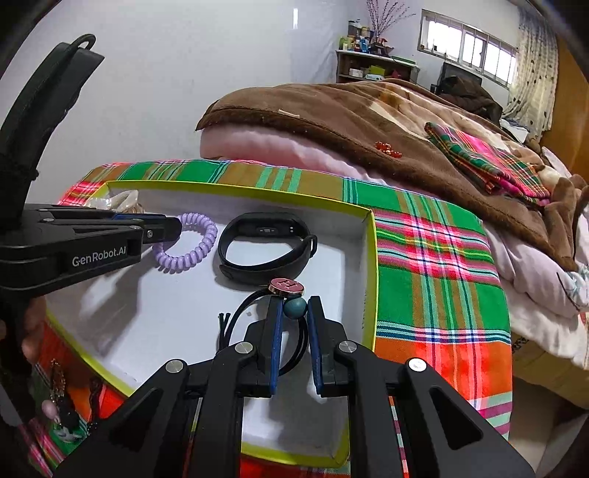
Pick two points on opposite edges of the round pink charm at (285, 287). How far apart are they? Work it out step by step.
Real size: about 1.9 cm
Edge pixels: (269, 284), (304, 291)
Apparent size = sqrt((304 - 269)^2 + (291 - 284)^2) = 36 px
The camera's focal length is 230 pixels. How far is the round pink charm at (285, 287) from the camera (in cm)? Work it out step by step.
Depth = focal length * real size / apparent size = 230 * 1.9 / 36 = 12.1 cm
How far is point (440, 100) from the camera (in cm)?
100.6
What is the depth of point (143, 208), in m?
0.196
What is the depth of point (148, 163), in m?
0.260
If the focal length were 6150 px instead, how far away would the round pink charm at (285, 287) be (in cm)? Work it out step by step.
Depth = focal length * real size / apparent size = 6150 * 1.9 / 36 = 324.6 cm
